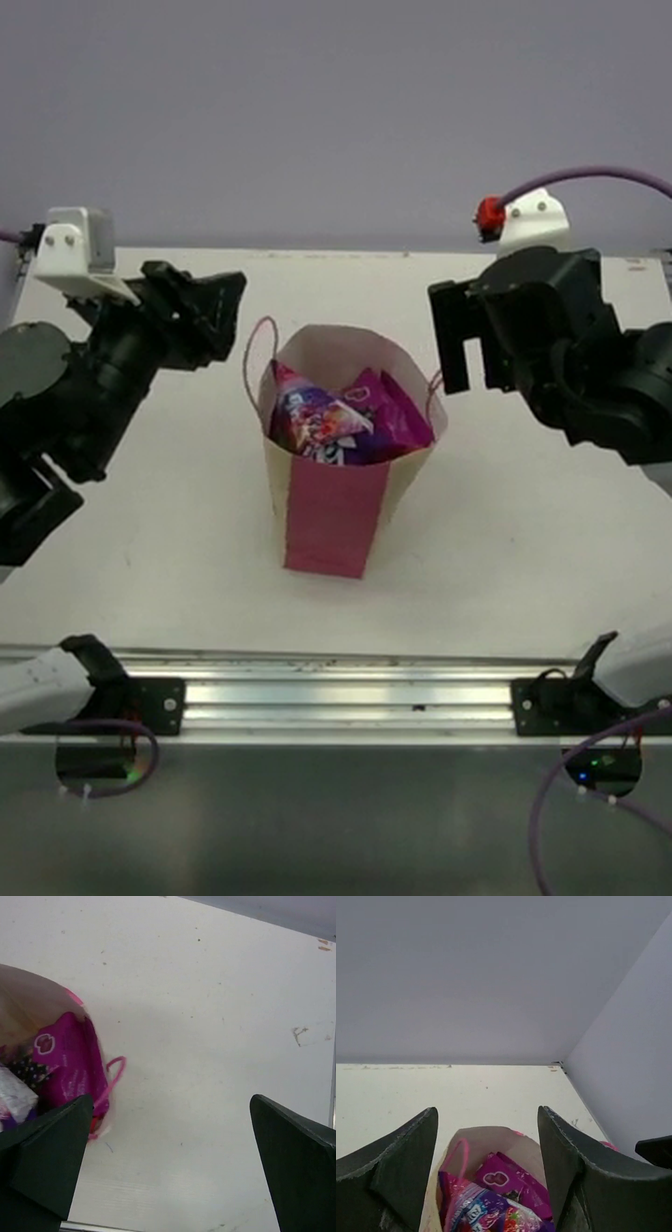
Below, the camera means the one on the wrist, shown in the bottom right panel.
Say the depth of the purple-pink packet located at (512, 1182). In m, please. Return JSON. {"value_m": 0.394}
Is point (517, 1197) nearer than 0.9 metres to the camera or not? Return JSON. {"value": true}
What's the depth of point (366, 909) in this frame, in m? Return JSON. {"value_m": 0.499}
Check whether the distance from the camera to point (364, 910) is below 0.8 metres. Return JSON. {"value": true}
What's the camera's distance to point (612, 956), in m? Return JSON. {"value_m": 0.796}
